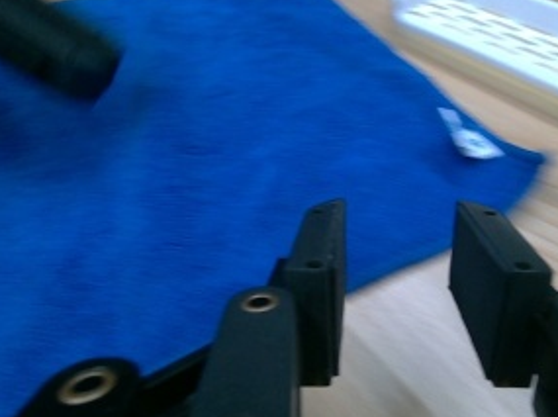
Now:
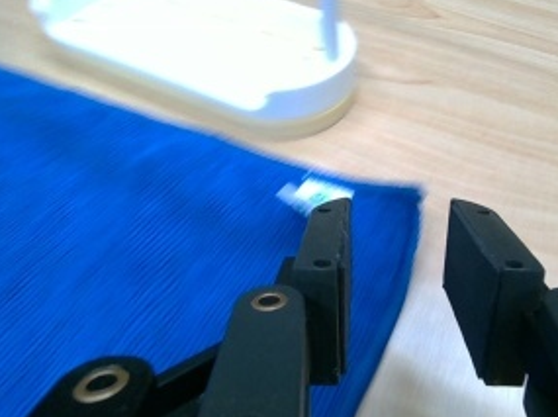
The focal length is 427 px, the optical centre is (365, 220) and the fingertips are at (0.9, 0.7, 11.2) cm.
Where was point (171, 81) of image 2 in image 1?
[511, 66]
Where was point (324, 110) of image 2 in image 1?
out of view
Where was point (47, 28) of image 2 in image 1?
[397, 14]
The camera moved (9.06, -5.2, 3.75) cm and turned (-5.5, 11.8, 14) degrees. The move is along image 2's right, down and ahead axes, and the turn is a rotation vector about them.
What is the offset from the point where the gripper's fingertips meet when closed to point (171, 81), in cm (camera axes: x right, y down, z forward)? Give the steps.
Same point in image 1: (511, 66)
Lens distortion: small
Corrected for the turn = (511, 66) rotated by (5.5, -11.8, -14) degrees = (377, 4)
Shift in x = 377 − 171 = 206 px
Pixels from centre = 377 − 365 = 12 px
Depth = (focal length × move right − pixels from centre × move ahead) ÷ shift = (427 × 9.06 − 12 × 3.75) ÷ 206 = (3868.62 − 45) ÷ 206 = 3823.62 ÷ 206 = 18.6 cm
Right of the camera = (x − centre x) × depth ÷ focal length = (171 − 365) × 18.6 ÷ 427 = -8.5 cm
Down from the camera = (y − centre y) × depth ÷ focal length = (81 − 220) × 18.6 ÷ 427 = -6.1 cm
Offset = (right, down, depth) − fingertips = (-8.5, -6.1, 18.6) − (0.9, 0.7, 11.2) = (-9.4, -6.8, 7.4) cm
If I closed now, would that point be between the fingertips? no
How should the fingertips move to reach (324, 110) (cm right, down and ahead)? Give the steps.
Same point in image 1: out of view, so can't triangulate
Depth by eye ≈ 18.3 cm
Right of the camera = (x − centre x) × depth ÷ focal length = (324 − 365) × 18.3 ÷ 427 = -1.8 cm
Down from the camera = (y − centre y) × depth ÷ focal length = (110 − 220) × 18.3 ÷ 427 = -4.7 cm
Offset = (right, down, depth) − fingertips = (-1.8, -4.7, 18.3) − (0.9, 0.7, 11.2) = (-2.7, -5.4, 7.1) cm
If I closed now, would that point be between the fingertips? no
